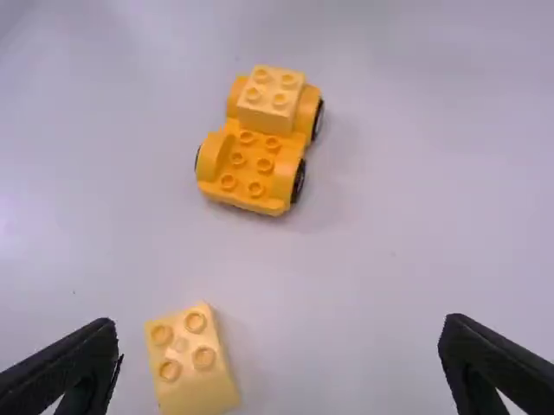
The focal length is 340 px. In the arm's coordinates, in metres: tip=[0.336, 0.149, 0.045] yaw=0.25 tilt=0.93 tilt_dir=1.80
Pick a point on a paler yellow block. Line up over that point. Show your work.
Paler yellow block: at (187, 359)
Where the gripper would land: (278, 358)
Gap right in the picture: about -0.041 m
Gap up in the picture: about -0.001 m
Picture right, in the arm's axes = (cos(yaw), sin(yaw)) = (cos(0.25), sin(0.25)) = (0.969, 0.247)
Picture up, in the arm's axes = (-sin(yaw), cos(yaw)) = (-0.247, 0.969)
Move = gap right * picture right + gap up * picture up = -0.041 * (0.969, 0.247) + (-0.001) * (-0.247, 0.969) = (-0.039, -0.011) m
Target = tip + move = (0.336, 0.149) + (-0.039, -0.011) = (0.297, 0.138) m
Distance to move = sqrt((-0.039)^2 + (-0.011)^2) = 0.041 m
Lined up before the move (within 0.02 m)? 0.041 >= 0.02, so no
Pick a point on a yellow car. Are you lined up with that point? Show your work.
Yellow car: at (248, 164)
Where the gripper would land: (278, 358)
Gap right in the picture: about -0.016 m
Gap up in the picture: about 0.102 m
Picture right, in the arm's axes = (cos(yaw), sin(yaw)) = (cos(0.25), sin(0.25)) = (0.969, 0.247)
Picture up, in the arm's axes = (-sin(yaw), cos(yaw)) = (-0.247, 0.969)
Move = gap right * picture right + gap up * picture up = -0.016 * (0.969, 0.247) + 0.102 * (-0.247, 0.969) = (-0.041, 0.095) m
Target = tip + move = (0.336, 0.149) + (-0.041, 0.095) = (0.295, 0.244) m
Distance to move = sqrt((-0.041)^2 + 0.095^2) = 0.103 m
Lined up (within 0.02 m)? 0.103 >= 0.02, so no
